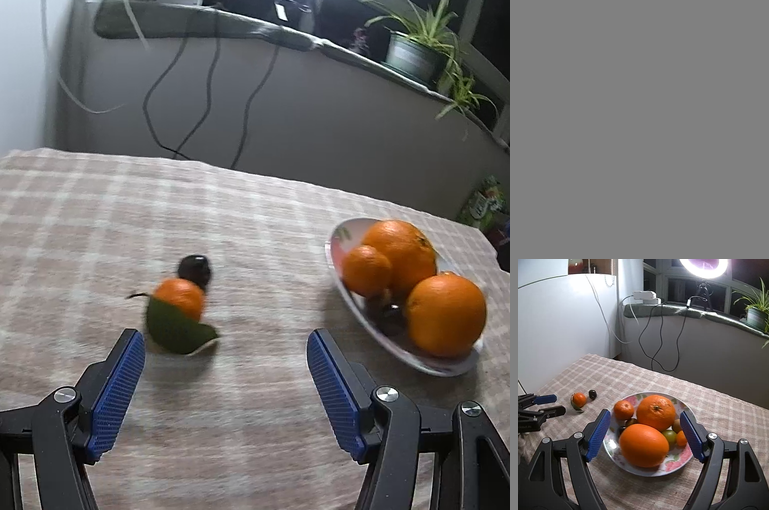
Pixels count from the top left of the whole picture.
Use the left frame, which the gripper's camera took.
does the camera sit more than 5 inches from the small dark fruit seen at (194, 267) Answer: Yes
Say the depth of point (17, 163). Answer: 25.7 centimetres
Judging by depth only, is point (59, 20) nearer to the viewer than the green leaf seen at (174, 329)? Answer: No
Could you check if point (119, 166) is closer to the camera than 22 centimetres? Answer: No
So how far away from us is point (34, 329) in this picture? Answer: 14.9 centimetres
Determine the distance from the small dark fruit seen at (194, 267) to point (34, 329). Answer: 11.6 centimetres
